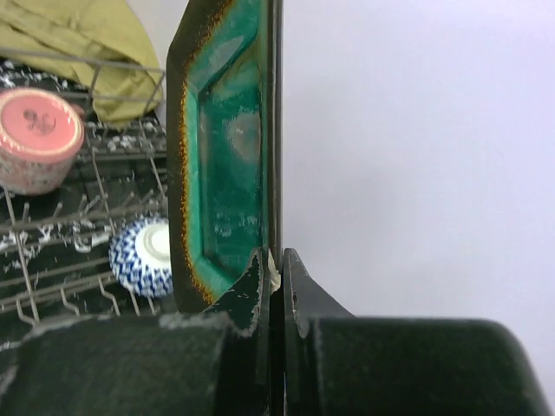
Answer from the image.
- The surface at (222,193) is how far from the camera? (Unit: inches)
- It's roughly 8.1 inches from the lens.
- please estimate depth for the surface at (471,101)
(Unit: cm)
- Around 29.3 centimeters.
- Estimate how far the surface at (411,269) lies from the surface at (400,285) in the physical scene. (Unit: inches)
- I get 1.1 inches.
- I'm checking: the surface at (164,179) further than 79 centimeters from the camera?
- no
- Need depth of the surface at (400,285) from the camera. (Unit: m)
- 0.386 meters.
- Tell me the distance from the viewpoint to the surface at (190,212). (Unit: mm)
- Around 262 millimeters.
